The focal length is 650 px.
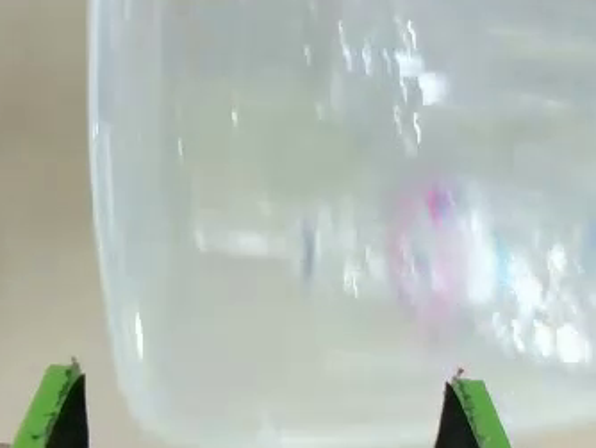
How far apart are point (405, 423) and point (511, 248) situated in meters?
0.159

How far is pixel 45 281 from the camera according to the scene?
37.3 cm

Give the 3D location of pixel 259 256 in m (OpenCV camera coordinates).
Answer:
(-0.023, 0.020, 0.394)

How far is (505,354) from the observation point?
1.552 feet

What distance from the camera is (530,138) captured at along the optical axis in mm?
400

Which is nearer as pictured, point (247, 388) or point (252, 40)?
point (252, 40)

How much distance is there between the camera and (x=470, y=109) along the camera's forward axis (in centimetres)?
38.3

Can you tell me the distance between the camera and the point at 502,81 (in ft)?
1.243

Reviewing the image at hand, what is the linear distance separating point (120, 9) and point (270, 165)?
12.2 cm

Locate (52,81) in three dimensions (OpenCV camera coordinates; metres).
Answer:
(-0.131, -0.078, 0.326)

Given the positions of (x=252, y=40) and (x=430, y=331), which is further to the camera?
(x=430, y=331)

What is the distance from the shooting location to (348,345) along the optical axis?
43.9 cm

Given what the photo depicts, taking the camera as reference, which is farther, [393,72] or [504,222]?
[504,222]

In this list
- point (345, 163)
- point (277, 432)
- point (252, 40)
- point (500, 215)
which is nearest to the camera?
point (252, 40)

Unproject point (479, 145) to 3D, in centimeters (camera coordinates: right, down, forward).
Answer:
(11.4, -4.9, 39.4)

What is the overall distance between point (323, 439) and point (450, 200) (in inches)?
8.06

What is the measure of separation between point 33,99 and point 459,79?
9.66 inches

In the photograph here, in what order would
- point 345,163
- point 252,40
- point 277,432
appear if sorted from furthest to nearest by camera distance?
point 277,432 > point 345,163 > point 252,40

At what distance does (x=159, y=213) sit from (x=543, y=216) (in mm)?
256

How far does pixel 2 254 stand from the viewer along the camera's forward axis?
14.17 inches

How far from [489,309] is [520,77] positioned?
0.545ft

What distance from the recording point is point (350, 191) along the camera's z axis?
1.275 ft

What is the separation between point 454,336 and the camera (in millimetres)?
454
